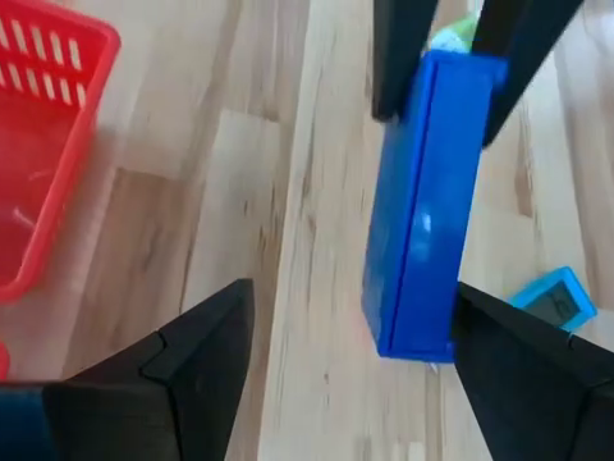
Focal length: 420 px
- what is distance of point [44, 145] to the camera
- 199 millimetres
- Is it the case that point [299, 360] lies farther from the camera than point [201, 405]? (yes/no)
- yes
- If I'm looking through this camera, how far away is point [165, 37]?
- 243 millimetres
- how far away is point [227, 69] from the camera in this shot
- 249 millimetres
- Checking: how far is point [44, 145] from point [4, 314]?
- 80 millimetres
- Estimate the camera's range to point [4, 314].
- 175 millimetres
